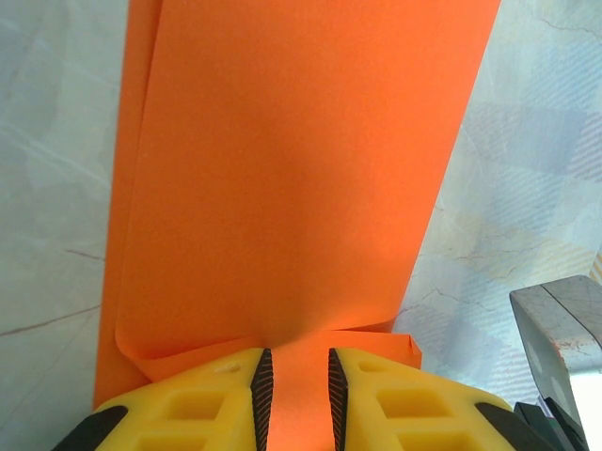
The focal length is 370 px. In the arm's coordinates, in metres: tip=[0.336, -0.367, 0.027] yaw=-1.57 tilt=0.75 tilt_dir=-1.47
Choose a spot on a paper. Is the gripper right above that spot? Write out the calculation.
Paper: at (283, 169)
Going straight down, the gripper lands at: (282, 354)
Gap right in the image ≈ 0.001 m
Gap up in the image ≈ 0.049 m
Image right, in the arm's axes = (cos(yaw), sin(yaw)) = (cos(-1.57), sin(-1.57)) = (0.001, -1.000)
Image up, in the arm's axes = (-sin(yaw), cos(yaw)) = (1.000, 0.001)
Move = gap right · image right + gap up · image up = 0.001 · (0.001, -1.000) + 0.049 · (1.000, 0.001) = (0.049, -0.001) m
Goal = tip + move = (0.336, -0.367) + (0.049, -0.001) = (0.385, -0.368) m
Distance to move = √(0.049² + (-0.001)²) = 0.049 m
Lined up (within 0.02 m)? 0.049 ≥ 0.02, so no
